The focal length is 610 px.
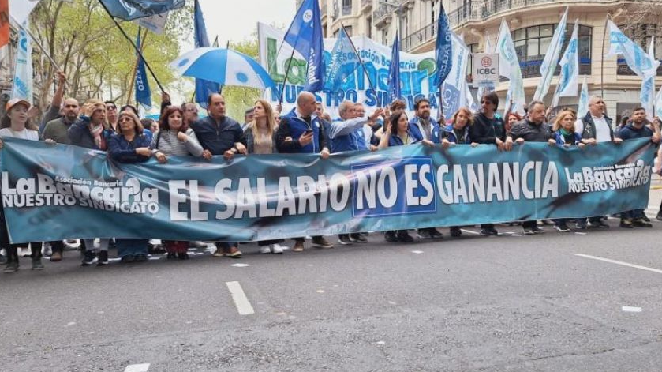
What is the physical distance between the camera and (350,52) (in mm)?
12799

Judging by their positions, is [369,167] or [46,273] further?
[369,167]

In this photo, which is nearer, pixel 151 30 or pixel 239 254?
pixel 239 254

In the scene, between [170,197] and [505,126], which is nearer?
[170,197]

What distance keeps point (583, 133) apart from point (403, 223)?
11.8ft

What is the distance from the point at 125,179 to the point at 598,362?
17.9ft

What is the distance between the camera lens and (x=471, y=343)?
3710mm

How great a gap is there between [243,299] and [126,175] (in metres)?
2.91

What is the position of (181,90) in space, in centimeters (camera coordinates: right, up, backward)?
(-1446, 920, -5877)

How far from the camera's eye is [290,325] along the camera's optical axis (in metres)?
4.14

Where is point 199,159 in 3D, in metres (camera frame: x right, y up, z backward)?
(-1.60, 0.33, -7.41)

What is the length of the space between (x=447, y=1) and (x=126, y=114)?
32.3 metres

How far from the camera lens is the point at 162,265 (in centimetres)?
677

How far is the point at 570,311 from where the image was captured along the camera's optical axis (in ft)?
14.4

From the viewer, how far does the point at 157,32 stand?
897 centimetres

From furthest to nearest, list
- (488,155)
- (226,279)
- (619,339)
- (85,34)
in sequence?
(85,34) → (488,155) → (226,279) → (619,339)

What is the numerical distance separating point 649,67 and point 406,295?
12187mm

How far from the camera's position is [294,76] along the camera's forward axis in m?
13.8

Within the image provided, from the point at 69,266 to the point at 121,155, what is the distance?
4.60 feet

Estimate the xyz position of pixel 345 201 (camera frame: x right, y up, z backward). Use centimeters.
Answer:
(18, -20, -800)

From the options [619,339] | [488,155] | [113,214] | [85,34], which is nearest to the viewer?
[619,339]

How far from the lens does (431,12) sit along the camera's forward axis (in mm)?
38907

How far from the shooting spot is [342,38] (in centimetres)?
1268
